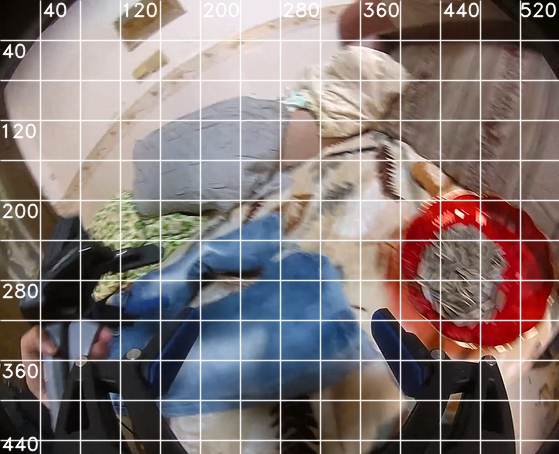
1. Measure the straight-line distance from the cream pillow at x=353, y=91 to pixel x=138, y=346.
850mm
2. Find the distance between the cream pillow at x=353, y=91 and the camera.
497mm
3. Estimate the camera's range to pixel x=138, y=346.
324mm
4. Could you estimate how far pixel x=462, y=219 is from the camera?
215mm
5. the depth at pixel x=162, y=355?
67mm
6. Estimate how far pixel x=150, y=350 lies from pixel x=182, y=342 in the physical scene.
19mm
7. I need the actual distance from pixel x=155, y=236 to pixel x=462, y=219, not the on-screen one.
785mm
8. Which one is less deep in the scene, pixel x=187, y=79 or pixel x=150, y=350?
pixel x=150, y=350
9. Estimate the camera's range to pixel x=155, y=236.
629mm
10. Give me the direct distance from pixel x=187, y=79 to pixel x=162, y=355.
1031mm
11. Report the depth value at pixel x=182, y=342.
84mm
